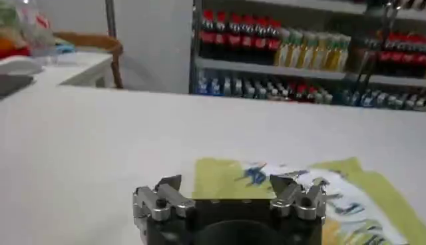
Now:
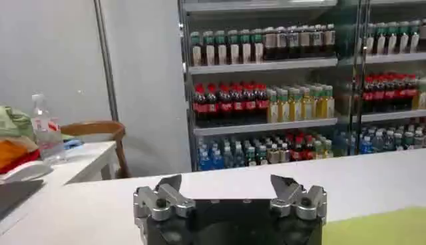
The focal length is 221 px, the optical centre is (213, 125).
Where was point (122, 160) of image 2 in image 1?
[117, 78]
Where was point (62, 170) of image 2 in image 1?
[53, 72]
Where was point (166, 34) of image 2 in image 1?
out of view
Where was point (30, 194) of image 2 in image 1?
[19, 88]
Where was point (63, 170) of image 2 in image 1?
[54, 72]
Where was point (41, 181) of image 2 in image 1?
[30, 78]
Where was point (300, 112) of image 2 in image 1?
[310, 60]
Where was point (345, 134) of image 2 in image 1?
[348, 92]
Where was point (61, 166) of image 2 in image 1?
[52, 69]
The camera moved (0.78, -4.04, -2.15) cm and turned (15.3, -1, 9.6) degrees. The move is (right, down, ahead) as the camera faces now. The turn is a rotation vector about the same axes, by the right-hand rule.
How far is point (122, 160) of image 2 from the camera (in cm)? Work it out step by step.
Same point in image 1: (117, 78)
Lens distortion: small
Without the rotation = (117, 78) rotated by (-15.3, 1, -9.6) degrees = (121, 154)
Shift in y = 154 − 160 = -6 px, too small to triangulate
Estimated depth ≈ 141.2 cm
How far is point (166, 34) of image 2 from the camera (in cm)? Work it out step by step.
Same point in image 1: out of view, so can't triangulate
Estimated depth ≈ 171.1 cm
